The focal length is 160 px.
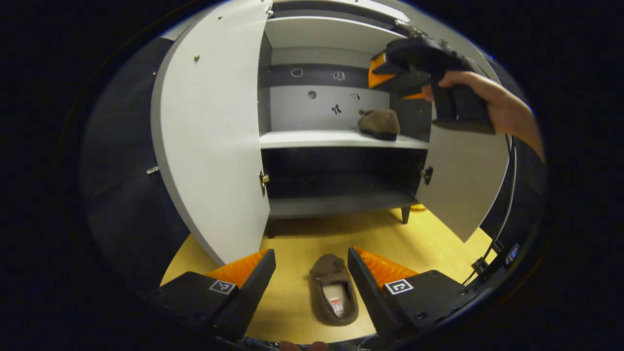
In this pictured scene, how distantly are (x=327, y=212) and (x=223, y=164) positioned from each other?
0.294 meters

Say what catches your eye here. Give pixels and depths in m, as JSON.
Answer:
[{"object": "yellow floor", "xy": [292, 243], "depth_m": 0.426}, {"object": "cabinet", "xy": [336, 139], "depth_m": 0.340}]

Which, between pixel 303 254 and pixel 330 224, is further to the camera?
pixel 330 224

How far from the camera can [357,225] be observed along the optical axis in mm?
492

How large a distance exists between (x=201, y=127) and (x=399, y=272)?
0.718ft

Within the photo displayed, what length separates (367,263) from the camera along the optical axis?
102 millimetres

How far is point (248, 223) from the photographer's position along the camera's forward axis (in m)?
0.243

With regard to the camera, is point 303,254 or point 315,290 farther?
point 303,254

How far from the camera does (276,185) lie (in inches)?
20.93

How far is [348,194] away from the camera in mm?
471

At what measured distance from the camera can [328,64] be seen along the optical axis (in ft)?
1.506

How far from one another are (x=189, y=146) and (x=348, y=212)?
1.249 feet

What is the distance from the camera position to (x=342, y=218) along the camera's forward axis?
528 millimetres

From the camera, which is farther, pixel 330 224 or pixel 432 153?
pixel 330 224

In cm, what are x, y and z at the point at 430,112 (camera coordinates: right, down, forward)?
(34.9, -21.7, 31.8)

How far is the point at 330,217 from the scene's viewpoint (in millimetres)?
538

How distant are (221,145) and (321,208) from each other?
1.016 feet

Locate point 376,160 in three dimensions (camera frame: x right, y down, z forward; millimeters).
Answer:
(279, -82, 626)
